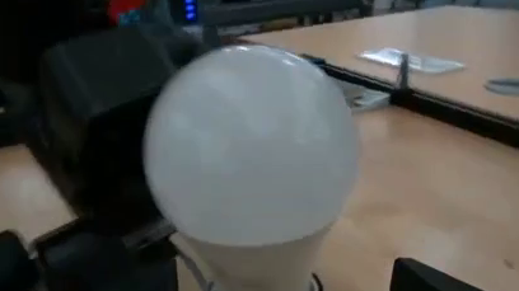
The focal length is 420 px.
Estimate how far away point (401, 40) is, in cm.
88.1
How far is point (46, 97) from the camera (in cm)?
14.9
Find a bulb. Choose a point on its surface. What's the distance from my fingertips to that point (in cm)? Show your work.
Where the fingertips would meet: at (285, 277), depth ≈ 10.9 cm
Bulb: at (251, 145), depth ≈ 9.5 cm
Forward = object depth - fingertip depth = 9.5 - 10.9 = -1.4 cm
Right of the fingertips ≈ -0.9 cm
Down from the fingertips ≈ -3.3 cm
Straight-line distance = √(forward² + right² + down²) = √((-1.4)² + (-0.9)² + (-3.3)²) = 3.7 cm
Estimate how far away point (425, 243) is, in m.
0.284
